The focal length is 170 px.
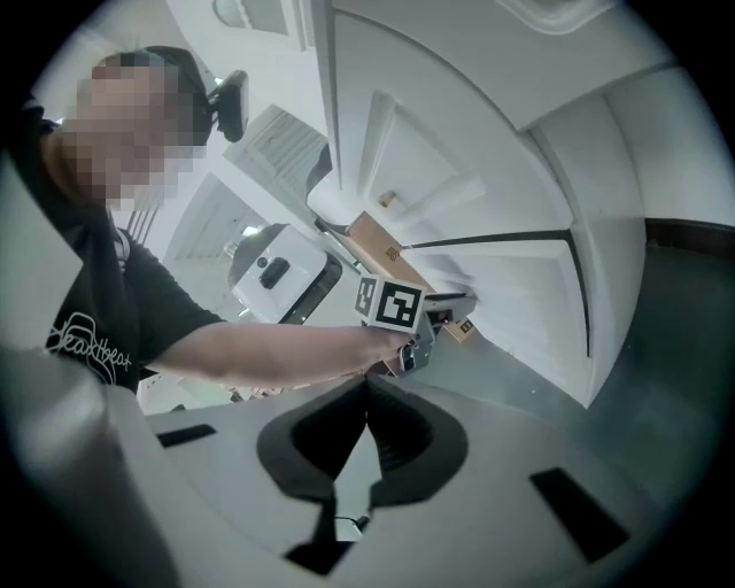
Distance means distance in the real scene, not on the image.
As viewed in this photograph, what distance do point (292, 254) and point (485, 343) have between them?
36.37 inches

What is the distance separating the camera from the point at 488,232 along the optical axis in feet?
0.499

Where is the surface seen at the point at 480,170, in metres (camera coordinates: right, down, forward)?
(0.085, -0.095, 0.101)

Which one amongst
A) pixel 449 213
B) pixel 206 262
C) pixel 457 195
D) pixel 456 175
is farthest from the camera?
pixel 206 262

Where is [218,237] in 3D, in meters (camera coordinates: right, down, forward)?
(-2.466, -0.978, 2.289)

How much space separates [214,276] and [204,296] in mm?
621

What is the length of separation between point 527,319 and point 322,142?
375.8 centimetres

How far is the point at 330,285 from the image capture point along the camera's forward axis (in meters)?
0.829

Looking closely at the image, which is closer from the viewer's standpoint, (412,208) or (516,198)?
(516,198)

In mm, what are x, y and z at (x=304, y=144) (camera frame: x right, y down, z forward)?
(-1023, -2487, 2221)

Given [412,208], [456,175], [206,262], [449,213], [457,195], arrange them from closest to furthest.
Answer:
[456,175]
[457,195]
[449,213]
[412,208]
[206,262]

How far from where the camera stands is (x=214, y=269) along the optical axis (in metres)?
2.737

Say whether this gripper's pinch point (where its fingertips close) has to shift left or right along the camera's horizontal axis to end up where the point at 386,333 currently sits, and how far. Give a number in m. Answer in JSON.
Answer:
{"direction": "right", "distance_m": 0.035}

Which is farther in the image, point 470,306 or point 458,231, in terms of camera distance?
point 470,306

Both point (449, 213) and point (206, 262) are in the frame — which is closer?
point (449, 213)

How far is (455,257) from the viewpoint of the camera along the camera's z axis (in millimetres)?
266

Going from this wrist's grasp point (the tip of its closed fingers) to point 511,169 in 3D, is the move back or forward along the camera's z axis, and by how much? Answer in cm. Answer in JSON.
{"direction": "back", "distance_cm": 2.7}

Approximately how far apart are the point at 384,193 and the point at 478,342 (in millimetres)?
659

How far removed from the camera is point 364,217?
1.651 ft

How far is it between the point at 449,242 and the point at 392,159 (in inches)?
5.73

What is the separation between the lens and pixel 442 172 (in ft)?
0.439

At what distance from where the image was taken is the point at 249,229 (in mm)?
2548

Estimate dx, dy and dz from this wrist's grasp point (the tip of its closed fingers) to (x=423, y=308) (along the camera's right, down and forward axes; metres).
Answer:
(0.084, -0.036, 0.129)

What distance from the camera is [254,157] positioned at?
5.444 feet

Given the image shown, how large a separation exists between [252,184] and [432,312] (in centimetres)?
188.6

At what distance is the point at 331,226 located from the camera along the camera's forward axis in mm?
944

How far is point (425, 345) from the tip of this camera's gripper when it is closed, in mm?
177
